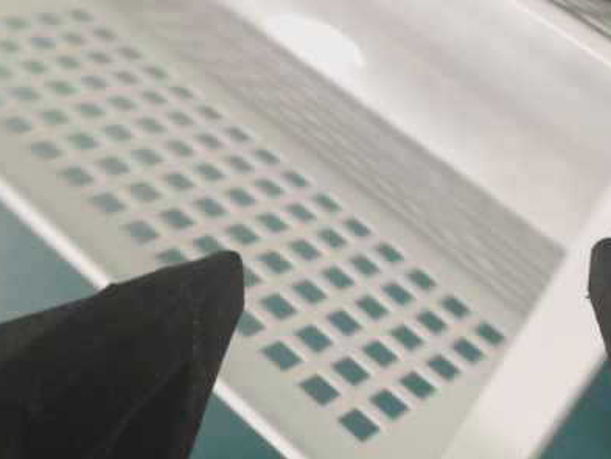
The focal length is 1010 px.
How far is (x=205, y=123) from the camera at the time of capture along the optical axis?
1.256 feet

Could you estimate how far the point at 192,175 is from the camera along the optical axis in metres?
0.352

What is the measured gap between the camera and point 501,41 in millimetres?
332

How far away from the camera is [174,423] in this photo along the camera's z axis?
14.3cm

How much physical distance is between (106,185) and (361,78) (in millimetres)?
101

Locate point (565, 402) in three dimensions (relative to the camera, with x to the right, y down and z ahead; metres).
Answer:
(0.055, 0.037, 0.212)

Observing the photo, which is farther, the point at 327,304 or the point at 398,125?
the point at 398,125

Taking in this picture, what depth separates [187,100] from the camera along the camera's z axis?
0.392m

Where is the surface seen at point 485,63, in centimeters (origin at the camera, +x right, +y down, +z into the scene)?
(6.0, -5.6, 33.7)

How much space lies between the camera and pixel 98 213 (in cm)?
31.7

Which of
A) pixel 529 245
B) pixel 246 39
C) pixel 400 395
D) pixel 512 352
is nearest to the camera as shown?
pixel 512 352

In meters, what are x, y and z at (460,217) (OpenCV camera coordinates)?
(0.055, -0.004, 0.354)

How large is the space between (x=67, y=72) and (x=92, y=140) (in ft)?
0.141

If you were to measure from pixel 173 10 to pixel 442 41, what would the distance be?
12.3cm

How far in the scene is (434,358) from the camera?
0.319 metres

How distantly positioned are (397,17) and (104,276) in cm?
13.8

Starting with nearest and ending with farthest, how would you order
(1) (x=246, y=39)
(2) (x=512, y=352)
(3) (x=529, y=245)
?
1. (2) (x=512, y=352)
2. (3) (x=529, y=245)
3. (1) (x=246, y=39)

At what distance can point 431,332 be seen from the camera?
1.070 feet

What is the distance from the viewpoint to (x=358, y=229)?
35.8 cm

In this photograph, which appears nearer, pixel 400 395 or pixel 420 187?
pixel 400 395

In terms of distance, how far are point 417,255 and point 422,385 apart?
0.061 meters

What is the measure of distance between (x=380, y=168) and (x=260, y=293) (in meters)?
0.083
